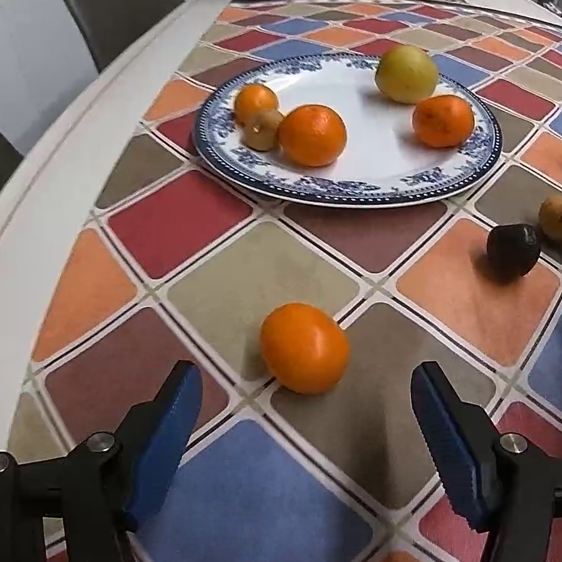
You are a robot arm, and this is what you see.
Please tell me the depth of the orange as seen from the camera. Answer in a sentence.
By my estimate, the orange is 0.130 m from the camera.
Give your best guess for how wide the orange is. Tell me briefly.
The true width of the orange is 0.035 m.
